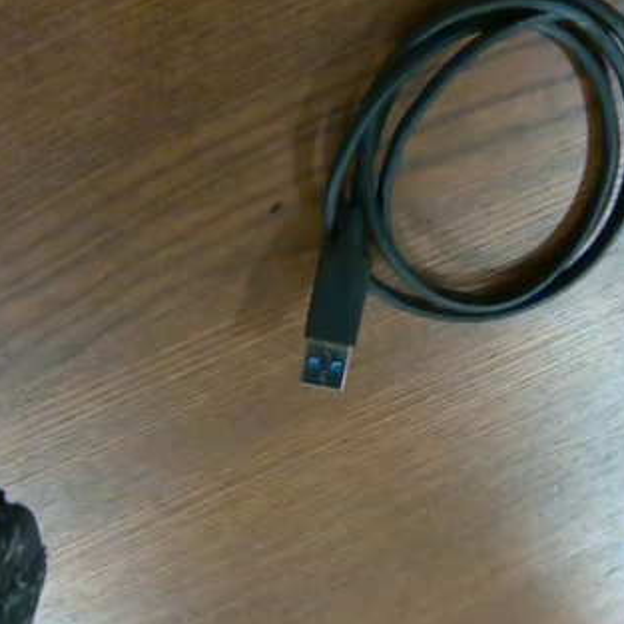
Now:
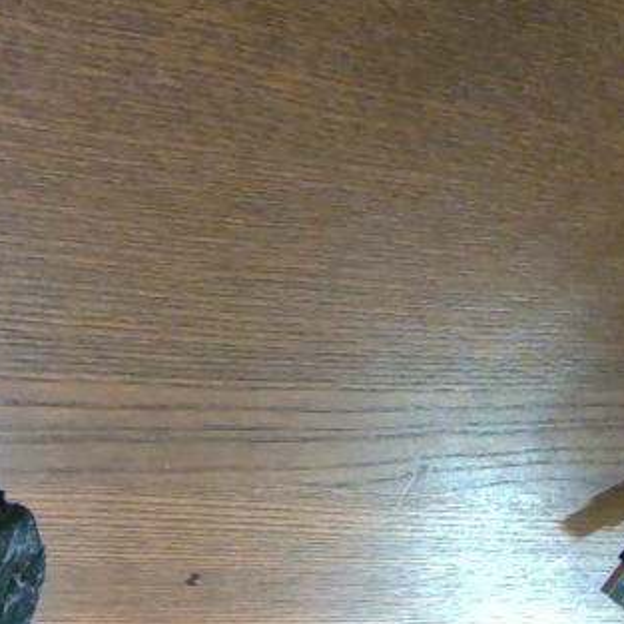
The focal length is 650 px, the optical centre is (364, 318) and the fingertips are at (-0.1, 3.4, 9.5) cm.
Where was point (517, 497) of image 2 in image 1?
[150, 328]
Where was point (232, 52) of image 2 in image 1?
out of view
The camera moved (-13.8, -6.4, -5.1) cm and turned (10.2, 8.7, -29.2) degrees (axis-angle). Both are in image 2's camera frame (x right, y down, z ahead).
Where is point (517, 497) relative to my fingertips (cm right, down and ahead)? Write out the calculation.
Same point in image 1: (150, 328)
Lens distortion: small
Without the rotation = (150, 328) rotated by (-10.2, -8.7, 29.2) degrees = (32, 305)
Parallax in x = 32 - 517 = -485 px
Pixels from centre = 32 - 364 = -332 px
Depth = (focal length × move right - pixels from centre × move ahead) / parallax = (650 × (-13.8) - (-332) × (-5.1)) / (-485) = (-8970 - 1693.2) / (-485) = -10663.2 / (-485) = 22.0 cm
Right of the camera = (x - centre x) × depth / focal length = (517 - 364) × 22.0 / 650 = 5.2 cm
Down from the camera = (y - centre y) × depth / focal length = (497 - 318) × 22.0 / 650 = 6.1 cm
Offset = (right, down, depth) - fingertips = (5.2, 6.1, 22.0) - (-0.1, 3.4, 9.5) = (5.3, 2.7, 12.5) cm
Between the fingers? no
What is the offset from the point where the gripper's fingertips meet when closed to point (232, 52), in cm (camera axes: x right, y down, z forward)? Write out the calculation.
Same point in image 1: out of view, so can't triangulate
Estimated depth ≈ 15.2 cm
Right of the camera = (x - centre x) × depth / focal length = (232 - 364) × 15.2 / 650 = -3.1 cm
Down from the camera = (y - centre y) × depth / focal length = (52 - 318) × 15.2 / 650 = -6.2 cm
Offset = (right, down, depth) - fingertips = (-3.1, -6.2, 15.2) - (-0.1, 3.4, 9.5) = (-3.0, -9.6, 5.7) cm
Between the fingers? no
